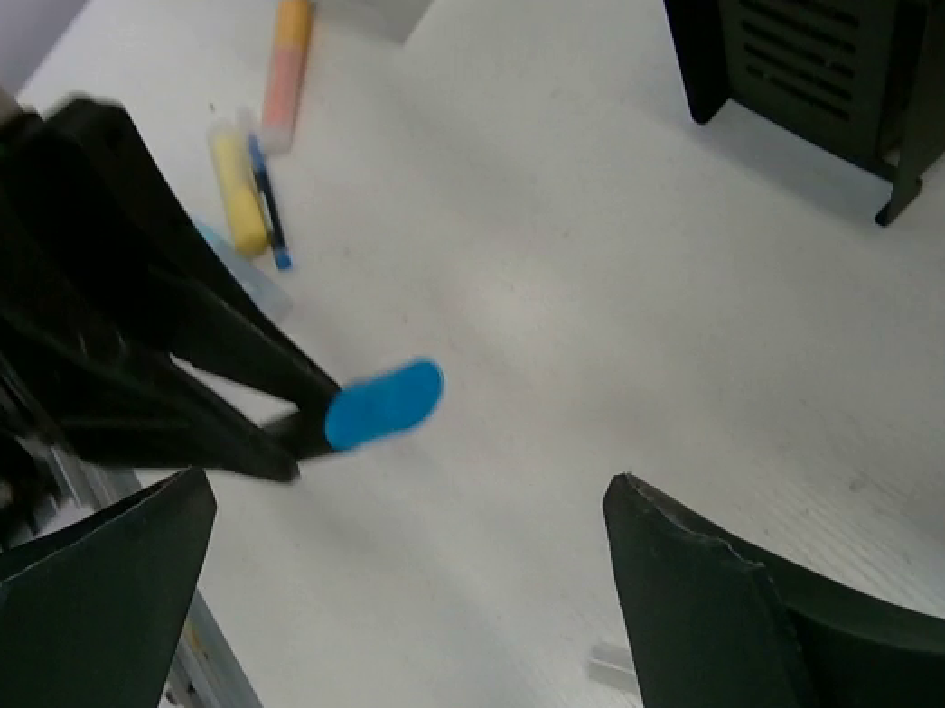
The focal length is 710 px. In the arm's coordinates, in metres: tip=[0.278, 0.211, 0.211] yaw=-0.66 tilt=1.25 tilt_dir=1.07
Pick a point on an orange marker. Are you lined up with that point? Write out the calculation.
Orange marker: at (286, 65)
Going straight down, the gripper lands at: (611, 576)
Gap right in the picture ≈ -0.190 m
Gap up in the picture ≈ 0.348 m
Picture right, in the arm's axes = (cos(yaw), sin(yaw)) = (cos(-0.66), sin(-0.66)) = (0.790, -0.613)
Picture up, in the arm's axes = (-sin(yaw), cos(yaw)) = (0.613, 0.790)
Move = gap right * picture right + gap up * picture up = -0.190 * (0.790, -0.613) + 0.348 * (0.613, 0.790) = (0.063, 0.391) m
Target = tip + move = (0.278, 0.211) + (0.063, 0.391) = (0.341, 0.602) m
Length of the move = sqrt(0.063^2 + 0.391^2) = 0.396 m
Lined up (within 0.02 m)? 0.396 >= 0.02, so no
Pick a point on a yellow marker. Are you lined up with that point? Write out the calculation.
Yellow marker: at (237, 186)
Going straight down, the gripper lands at: (611, 576)
Gap right in the picture ≈ -0.224 m
Gap up in the picture ≈ 0.261 m
Picture right, in the arm's axes = (cos(yaw), sin(yaw)) = (cos(-0.66), sin(-0.66)) = (0.790, -0.613)
Picture up, in the arm's axes = (-sin(yaw), cos(yaw)) = (0.613, 0.790)
Move = gap right * picture right + gap up * picture up = -0.224 * (0.790, -0.613) + 0.261 * (0.613, 0.790) = (-0.017, 0.344) m
Target = tip + move = (0.278, 0.211) + (-0.017, 0.344) = (0.261, 0.555) m
Length of the move = sqrt((-0.017)^2 + 0.344^2) = 0.344 m
Lined up (within 0.02 m)? 0.344 >= 0.02, so no
